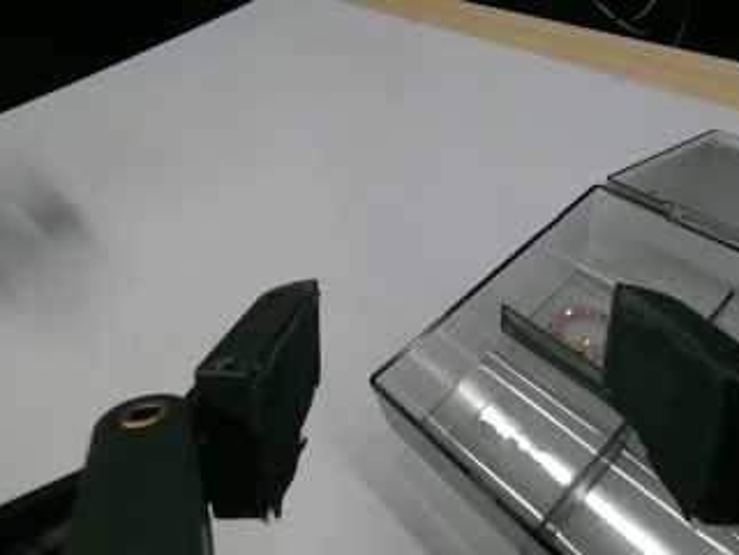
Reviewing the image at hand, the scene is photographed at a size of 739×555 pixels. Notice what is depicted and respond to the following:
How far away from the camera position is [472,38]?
0.393 m

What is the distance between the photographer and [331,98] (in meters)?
0.372

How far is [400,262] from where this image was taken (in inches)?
9.78

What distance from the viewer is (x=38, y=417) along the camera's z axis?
23.6 cm

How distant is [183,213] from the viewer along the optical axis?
1.036 ft

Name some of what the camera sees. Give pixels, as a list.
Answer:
- small beaded ring (573, 327)

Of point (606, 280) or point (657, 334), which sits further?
point (606, 280)

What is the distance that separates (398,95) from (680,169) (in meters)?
0.192

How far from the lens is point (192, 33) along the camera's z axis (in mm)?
520

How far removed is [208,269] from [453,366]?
15.2cm

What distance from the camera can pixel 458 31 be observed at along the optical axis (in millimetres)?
426

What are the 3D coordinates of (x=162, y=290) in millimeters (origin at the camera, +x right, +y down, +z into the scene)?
(-108, 7, 273)

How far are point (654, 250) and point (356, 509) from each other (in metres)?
0.151

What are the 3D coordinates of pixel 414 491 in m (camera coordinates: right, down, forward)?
(0.016, 0.075, 0.175)

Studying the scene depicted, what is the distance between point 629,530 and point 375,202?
19.6cm

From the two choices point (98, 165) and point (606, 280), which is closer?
point (606, 280)

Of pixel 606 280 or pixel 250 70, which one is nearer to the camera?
pixel 606 280

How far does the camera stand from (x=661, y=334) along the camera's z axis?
7.7 centimetres
